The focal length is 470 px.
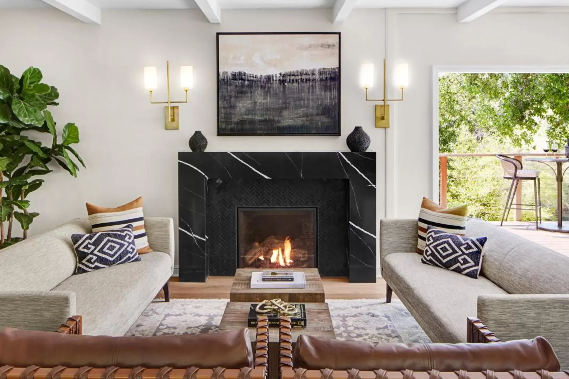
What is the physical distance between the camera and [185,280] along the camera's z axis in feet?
13.8

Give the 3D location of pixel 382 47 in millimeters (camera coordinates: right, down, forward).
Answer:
(883, -1283, 4210)

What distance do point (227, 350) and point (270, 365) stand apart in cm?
101

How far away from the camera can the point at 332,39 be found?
419 centimetres

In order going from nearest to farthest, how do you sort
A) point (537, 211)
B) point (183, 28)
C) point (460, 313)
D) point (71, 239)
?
point (460, 313) < point (71, 239) < point (183, 28) < point (537, 211)

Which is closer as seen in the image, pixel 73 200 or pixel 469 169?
pixel 73 200

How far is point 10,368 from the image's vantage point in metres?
1.27

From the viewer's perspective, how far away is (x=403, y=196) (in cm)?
436

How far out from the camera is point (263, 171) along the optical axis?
4.18m

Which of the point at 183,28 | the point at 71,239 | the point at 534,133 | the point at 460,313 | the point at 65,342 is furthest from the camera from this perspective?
the point at 534,133

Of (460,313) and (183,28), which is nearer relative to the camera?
(460,313)

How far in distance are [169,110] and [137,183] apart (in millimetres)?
742

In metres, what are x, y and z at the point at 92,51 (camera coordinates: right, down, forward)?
(-1.74, -1.25, 4.19)

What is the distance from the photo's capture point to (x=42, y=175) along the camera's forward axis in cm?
433

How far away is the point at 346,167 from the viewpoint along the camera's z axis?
419 cm

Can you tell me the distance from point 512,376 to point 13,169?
389 centimetres

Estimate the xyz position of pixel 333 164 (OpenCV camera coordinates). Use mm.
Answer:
(436, -222, 4183)

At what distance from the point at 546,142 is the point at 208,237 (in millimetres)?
6235

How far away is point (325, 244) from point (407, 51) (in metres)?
1.91

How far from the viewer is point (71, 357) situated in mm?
1307

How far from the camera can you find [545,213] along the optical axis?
677 cm

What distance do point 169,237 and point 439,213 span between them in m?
2.05

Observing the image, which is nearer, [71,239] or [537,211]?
[71,239]
